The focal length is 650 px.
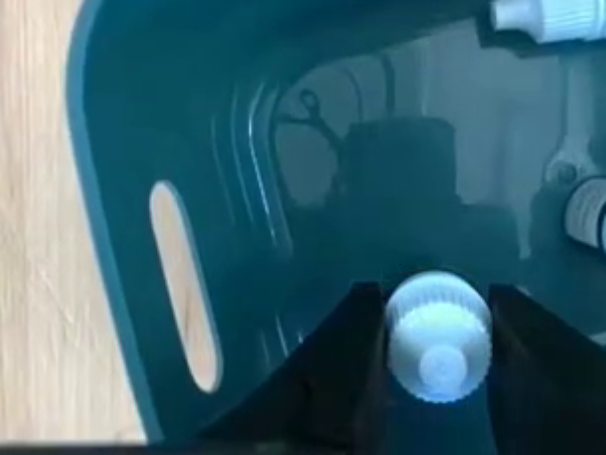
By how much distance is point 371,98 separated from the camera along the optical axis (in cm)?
13.8

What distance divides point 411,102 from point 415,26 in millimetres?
16

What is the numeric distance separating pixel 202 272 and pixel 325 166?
4.3 cm

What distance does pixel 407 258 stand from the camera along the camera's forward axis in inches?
5.53

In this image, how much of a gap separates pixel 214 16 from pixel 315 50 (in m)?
0.03

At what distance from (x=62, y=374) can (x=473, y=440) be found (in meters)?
0.09

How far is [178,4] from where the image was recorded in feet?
0.32

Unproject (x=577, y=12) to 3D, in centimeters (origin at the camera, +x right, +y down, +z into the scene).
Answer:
(5.3, -4.1, 11.8)

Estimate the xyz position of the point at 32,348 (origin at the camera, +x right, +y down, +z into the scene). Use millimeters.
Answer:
(-61, 27, 155)

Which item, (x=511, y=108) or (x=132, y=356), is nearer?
(x=132, y=356)

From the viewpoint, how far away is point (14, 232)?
0.503 feet

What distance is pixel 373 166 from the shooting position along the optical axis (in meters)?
0.14

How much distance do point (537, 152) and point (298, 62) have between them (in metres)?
0.06

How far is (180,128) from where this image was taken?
111 mm

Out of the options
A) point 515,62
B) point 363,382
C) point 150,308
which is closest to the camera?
point 363,382

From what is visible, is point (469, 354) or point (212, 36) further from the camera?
point (212, 36)

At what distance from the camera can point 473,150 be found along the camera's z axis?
0.449ft

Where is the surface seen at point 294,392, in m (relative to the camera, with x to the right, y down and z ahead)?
(-0.001, 0.017, 0.069)

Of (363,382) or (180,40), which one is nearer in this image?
(363,382)

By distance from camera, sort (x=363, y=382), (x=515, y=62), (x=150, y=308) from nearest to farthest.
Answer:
1. (x=363, y=382)
2. (x=150, y=308)
3. (x=515, y=62)

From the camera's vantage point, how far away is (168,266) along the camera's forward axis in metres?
0.15

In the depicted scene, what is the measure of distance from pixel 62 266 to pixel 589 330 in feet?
0.39

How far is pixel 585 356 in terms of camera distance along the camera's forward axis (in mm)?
75
